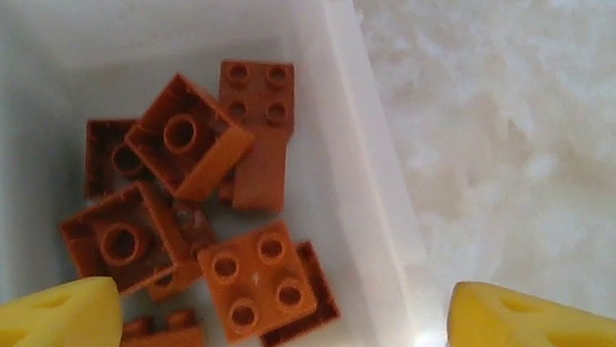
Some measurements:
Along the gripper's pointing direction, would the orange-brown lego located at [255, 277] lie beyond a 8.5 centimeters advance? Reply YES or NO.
NO.

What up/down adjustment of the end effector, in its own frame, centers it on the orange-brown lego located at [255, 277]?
Down by 4.0 centimeters.

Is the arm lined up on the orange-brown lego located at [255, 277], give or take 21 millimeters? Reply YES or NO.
NO.

